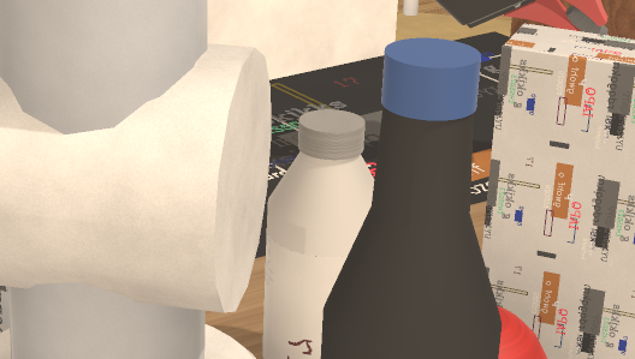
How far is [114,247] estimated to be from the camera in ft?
1.84

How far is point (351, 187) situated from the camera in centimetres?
66.5

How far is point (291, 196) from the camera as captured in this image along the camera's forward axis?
0.67 meters

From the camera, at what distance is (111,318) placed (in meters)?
0.59

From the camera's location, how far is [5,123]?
55.9 centimetres

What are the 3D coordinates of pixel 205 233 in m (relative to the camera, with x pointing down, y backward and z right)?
(0.020, -0.549, -0.042)

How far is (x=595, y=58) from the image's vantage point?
63.5cm

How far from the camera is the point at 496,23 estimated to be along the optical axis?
107.19 inches

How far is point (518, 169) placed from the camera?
2.178 feet

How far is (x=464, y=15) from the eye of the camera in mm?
941
